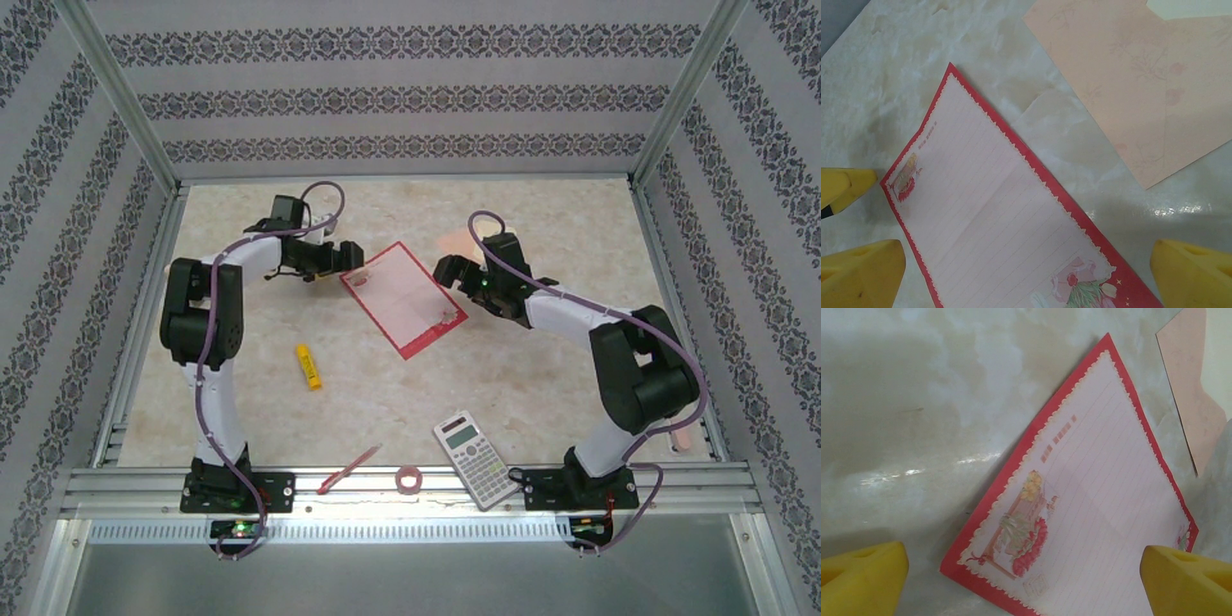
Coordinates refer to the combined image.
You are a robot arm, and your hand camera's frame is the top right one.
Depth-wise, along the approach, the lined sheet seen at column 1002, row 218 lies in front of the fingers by 88 millimetres.
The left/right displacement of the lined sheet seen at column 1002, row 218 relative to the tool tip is 20 millimetres left.
